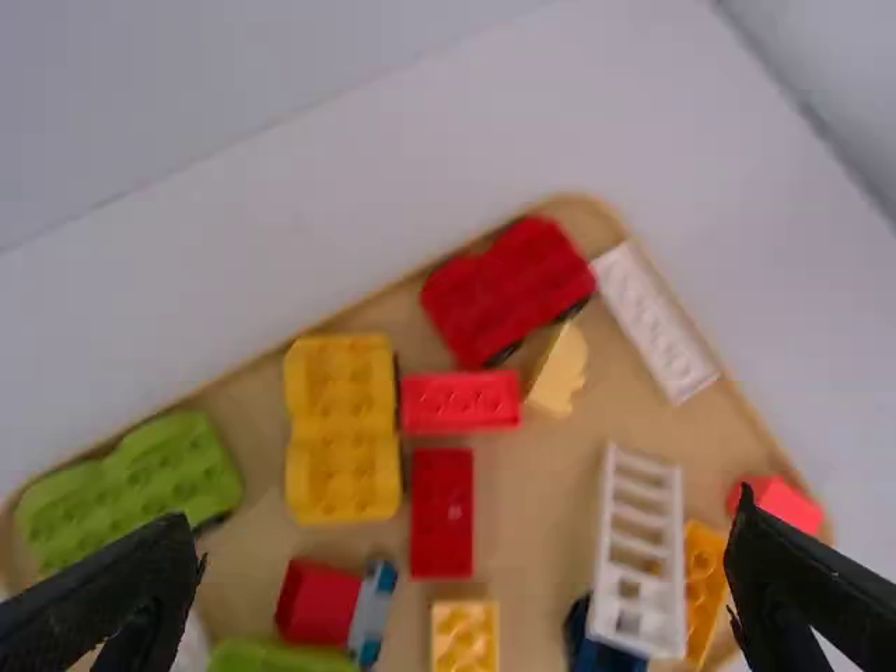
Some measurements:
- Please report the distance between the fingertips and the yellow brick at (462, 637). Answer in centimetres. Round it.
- roughly 20 cm
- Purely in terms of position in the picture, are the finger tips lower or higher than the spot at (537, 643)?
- higher
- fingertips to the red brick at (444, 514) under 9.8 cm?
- nope
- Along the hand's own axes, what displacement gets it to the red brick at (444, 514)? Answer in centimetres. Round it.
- left by 1 cm, down by 13 cm, forward by 14 cm
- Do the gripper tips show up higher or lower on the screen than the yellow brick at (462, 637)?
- higher
